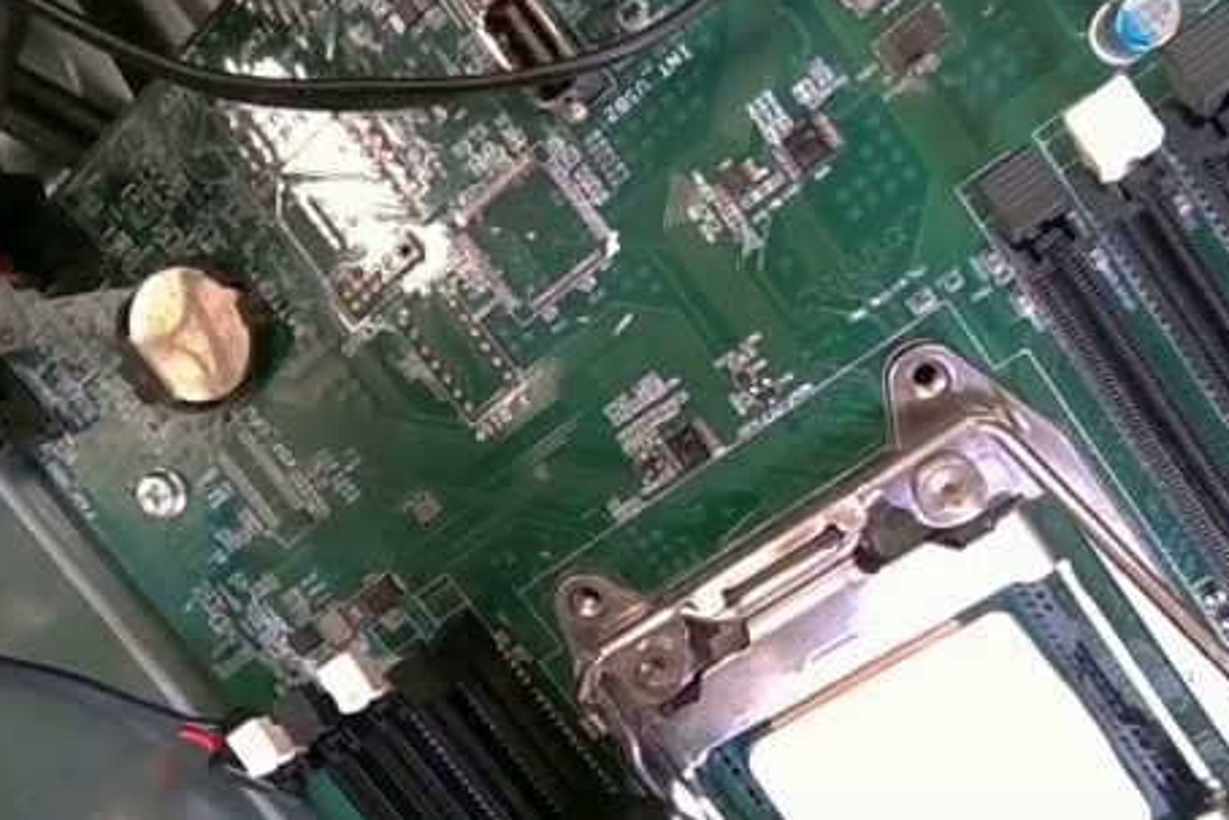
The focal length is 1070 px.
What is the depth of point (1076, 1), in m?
0.12
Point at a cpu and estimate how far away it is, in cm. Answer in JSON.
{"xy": [965, 761], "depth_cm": 14.5}
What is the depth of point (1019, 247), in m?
0.12
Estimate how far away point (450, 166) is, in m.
0.14
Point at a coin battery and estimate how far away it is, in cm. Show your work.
Pixel: (190, 336)
Opposite edges: (133, 294), (255, 375)
Size in pixels = √((255 − 133)² + (375 − 294)²) = 146 px
Real size ≈ 2.2 cm
Depth = focal length × real size / size in pixels = 1070 × 2.2 / 146 = 16.1 cm
